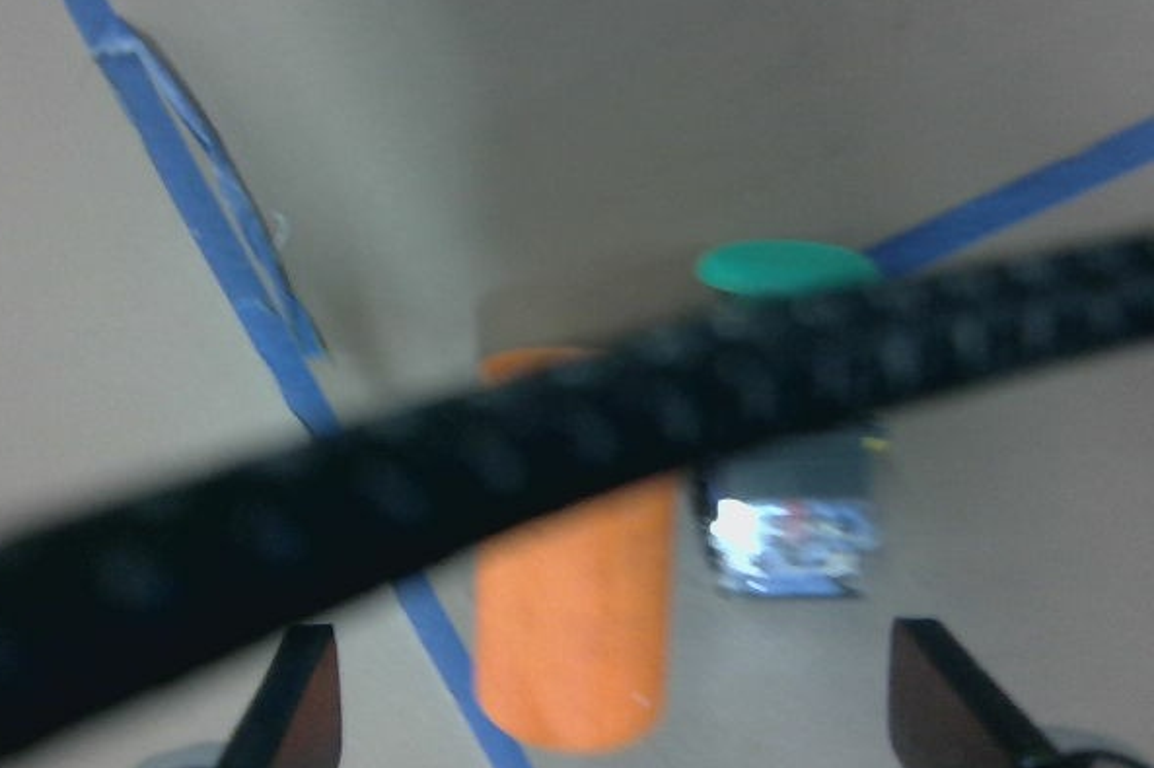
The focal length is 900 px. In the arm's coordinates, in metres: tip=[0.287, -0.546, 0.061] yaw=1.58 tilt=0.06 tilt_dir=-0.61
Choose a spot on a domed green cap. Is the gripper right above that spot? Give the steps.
Domed green cap: pixel (771, 267)
Where the gripper would land: (600, 555)
Offset right in the picture ≈ 0.039 m
Offset up in the picture ≈ 0.062 m
Picture right, in the arm's axes = (cos(yaw), sin(yaw)) = (cos(1.58), sin(1.58)) = (-0.009, 1.000)
Picture up, in the arm's axes = (-sin(yaw), cos(yaw)) = (-1.000, -0.009)
Move = offset right × picture right + offset up × picture up = 0.039 × (-0.009, 1.000) + 0.062 × (-1.000, -0.009) = (-0.062, 0.038) m
New position = tip + move = (0.287, -0.546) + (-0.062, 0.038) = (0.225, -0.508) m
Distance to move = √((-0.062)² + 0.038²) = 0.073 m
Lined up (within 0.02 m)? 0.073 ≥ 0.02, so no
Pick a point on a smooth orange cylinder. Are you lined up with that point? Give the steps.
Smooth orange cylinder: pixel (577, 584)
Where the gripper would land: (600, 555)
Offset right in the picture ≈ -0.005 m
Offset up in the picture ≈ -0.006 m
Picture right, in the arm's axes = (cos(yaw), sin(yaw)) = (cos(1.58), sin(1.58)) = (-0.009, 1.000)
Picture up, in the arm's axes = (-sin(yaw), cos(yaw)) = (-1.000, -0.009)
Move = offset right × picture right + offset up × picture up = -0.005 × (-0.009, 1.000) + (-0.006) × (-1.000, -0.009) = (0.006, -0.005) m
New position = tip + move = (0.287, -0.546) + (0.006, -0.005) = (0.293, -0.551) m
Distance to move = √(0.006² + (-0.005)²) = 0.008 m
Lined up (within 0.02 m)? 0.008 < 0.02, so yes
